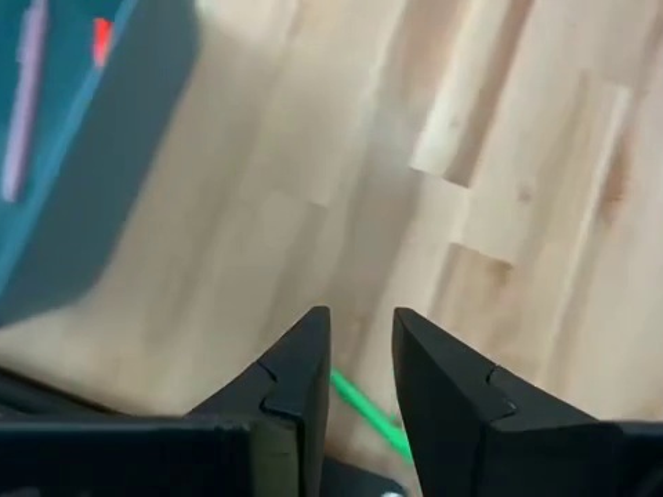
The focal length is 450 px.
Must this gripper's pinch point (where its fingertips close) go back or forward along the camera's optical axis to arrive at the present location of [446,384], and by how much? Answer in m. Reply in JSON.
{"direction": "back", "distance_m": 0.039}

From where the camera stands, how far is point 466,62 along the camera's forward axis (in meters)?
0.32

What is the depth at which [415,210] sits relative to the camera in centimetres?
31.1

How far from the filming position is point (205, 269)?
0.30 meters

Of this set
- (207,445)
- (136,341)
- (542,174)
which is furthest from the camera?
(542,174)

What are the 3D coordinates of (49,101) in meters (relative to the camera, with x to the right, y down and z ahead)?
(-0.195, -0.102, 0.305)

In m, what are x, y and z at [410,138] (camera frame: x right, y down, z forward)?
(0.056, -0.077, 0.316)

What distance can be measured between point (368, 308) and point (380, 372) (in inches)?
1.69

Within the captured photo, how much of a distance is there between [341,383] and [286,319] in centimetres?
5.5

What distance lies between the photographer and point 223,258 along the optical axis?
301 millimetres

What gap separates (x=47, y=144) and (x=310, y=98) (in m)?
0.18

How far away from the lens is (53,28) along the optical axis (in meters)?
0.31

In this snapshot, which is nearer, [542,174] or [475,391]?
[475,391]

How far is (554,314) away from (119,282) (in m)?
0.30

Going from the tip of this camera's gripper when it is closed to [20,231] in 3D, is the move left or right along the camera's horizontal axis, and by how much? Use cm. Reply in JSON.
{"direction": "left", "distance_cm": 13.9}

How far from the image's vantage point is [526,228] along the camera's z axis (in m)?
0.31

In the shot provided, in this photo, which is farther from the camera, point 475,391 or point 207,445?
point 475,391

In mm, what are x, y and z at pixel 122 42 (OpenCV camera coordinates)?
(-94, -93, 199)

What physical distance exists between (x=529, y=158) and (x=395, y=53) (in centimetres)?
12.2

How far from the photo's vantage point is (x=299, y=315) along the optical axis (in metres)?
0.30

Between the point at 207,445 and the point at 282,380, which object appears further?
the point at 282,380

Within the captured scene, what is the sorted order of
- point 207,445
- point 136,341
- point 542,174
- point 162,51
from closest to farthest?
point 207,445 → point 162,51 → point 136,341 → point 542,174

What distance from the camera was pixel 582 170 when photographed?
319 mm

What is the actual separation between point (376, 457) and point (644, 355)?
0.647ft

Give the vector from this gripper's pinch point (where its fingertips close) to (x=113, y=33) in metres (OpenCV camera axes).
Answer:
(-0.104, -0.114, 0.084)

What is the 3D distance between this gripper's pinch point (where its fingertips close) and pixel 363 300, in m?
0.19

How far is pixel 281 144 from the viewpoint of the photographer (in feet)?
1.02
